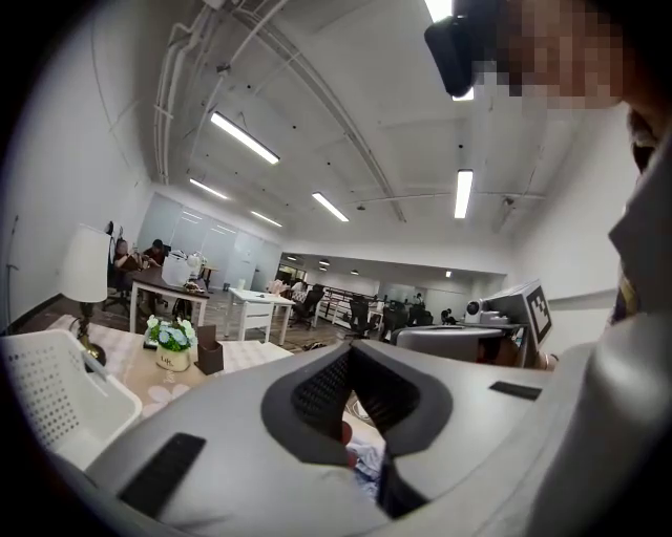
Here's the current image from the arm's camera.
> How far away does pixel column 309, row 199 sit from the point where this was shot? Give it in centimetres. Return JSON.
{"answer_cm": 442.7}
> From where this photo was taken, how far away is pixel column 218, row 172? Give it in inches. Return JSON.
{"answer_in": 138.0}
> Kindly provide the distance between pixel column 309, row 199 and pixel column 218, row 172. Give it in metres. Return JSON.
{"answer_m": 2.914}
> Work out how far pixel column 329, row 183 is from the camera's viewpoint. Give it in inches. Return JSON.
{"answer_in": 136.3}
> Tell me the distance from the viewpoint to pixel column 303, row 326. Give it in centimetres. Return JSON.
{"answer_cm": 348.8}
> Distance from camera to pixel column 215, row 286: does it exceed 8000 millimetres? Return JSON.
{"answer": false}
